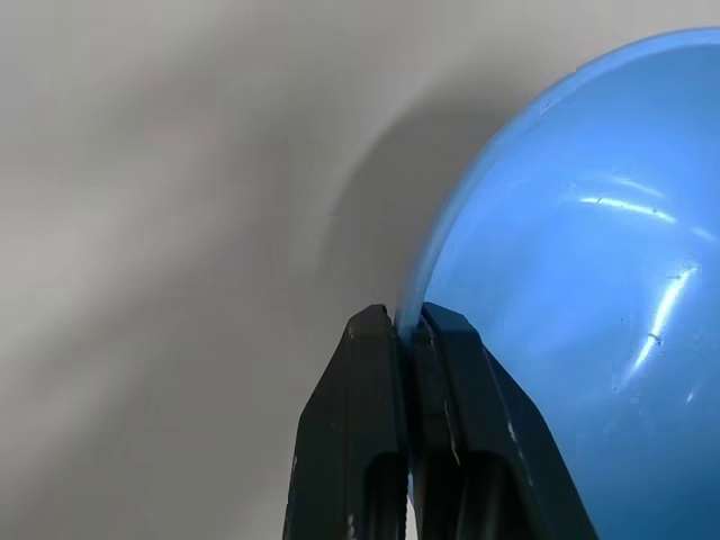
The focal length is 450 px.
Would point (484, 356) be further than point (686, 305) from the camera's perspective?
No

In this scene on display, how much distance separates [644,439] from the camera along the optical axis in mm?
135

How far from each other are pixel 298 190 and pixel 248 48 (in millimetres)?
45

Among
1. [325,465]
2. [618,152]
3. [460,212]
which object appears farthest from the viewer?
[618,152]

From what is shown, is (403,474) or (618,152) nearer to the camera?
(403,474)

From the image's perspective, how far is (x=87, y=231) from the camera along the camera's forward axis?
112 millimetres

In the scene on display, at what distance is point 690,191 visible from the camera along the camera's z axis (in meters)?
0.13

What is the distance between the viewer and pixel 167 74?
4.84 inches

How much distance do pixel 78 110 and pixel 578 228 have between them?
0.14m

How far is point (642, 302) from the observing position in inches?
5.29

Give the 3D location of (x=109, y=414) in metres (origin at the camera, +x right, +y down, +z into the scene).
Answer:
(-0.062, 0.036, 0.111)

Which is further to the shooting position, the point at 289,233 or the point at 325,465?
the point at 289,233

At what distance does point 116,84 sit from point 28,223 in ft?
0.14

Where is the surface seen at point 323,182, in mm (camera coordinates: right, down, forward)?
(-10, -27, 138)

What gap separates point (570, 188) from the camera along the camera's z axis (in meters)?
0.12

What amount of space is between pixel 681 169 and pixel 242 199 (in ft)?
0.41

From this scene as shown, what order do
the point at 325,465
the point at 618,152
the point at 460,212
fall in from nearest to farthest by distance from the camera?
the point at 325,465
the point at 460,212
the point at 618,152

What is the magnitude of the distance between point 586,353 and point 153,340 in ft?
0.41

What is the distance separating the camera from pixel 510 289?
0.12 meters

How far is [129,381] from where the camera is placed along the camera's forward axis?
0.11 meters

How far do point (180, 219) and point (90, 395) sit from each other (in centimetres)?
5.0

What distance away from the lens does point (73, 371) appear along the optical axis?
0.11m

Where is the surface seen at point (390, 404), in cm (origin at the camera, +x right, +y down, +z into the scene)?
(0.5, 2.0, 6.5)
